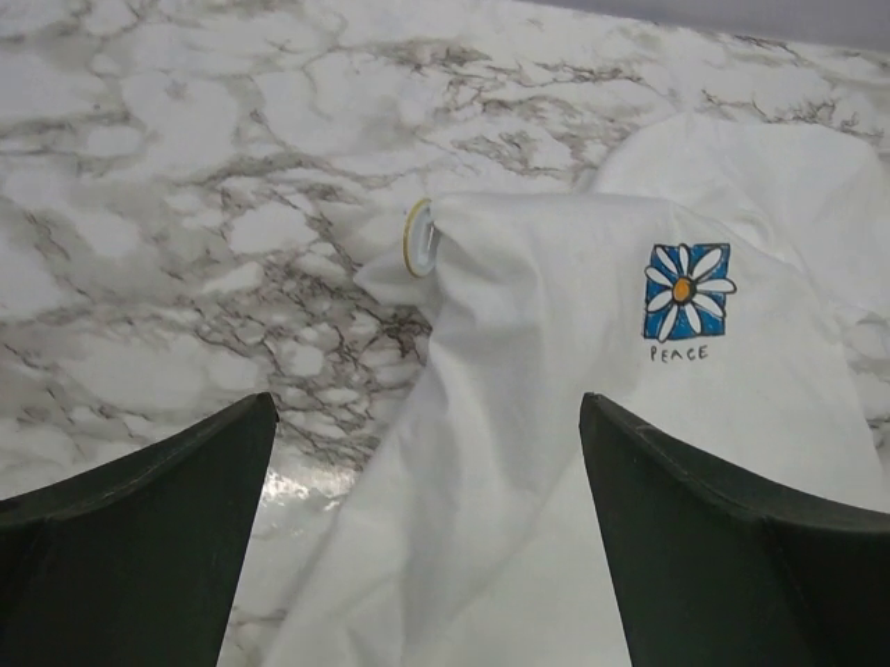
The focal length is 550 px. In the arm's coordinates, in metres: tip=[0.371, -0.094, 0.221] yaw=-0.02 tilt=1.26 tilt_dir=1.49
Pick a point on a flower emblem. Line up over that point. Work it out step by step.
Flower emblem: at (687, 281)
Spot straight below the gripper: (371, 489)
Error right in the picture ≈ 0.226 m
Error up in the picture ≈ 0.154 m
Picture right, in the arm's axes = (cos(yaw), sin(yaw)) = (cos(-0.02), sin(-0.02)) = (1.000, -0.020)
Picture up, in the arm's axes = (-sin(yaw), cos(yaw)) = (0.020, 1.000)
Move = error right × picture right + error up × picture up = 0.226 × (1.000, -0.020) + 0.154 × (0.020, 1.000) = (0.229, 0.149) m
Target = tip + move = (0.371, -0.094) + (0.229, 0.149) = (0.600, 0.055) m
Distance to move = √(0.229² + 0.149²) = 0.273 m
Lined up before moving (within 0.02 m)? 0.273 ≥ 0.02, so no
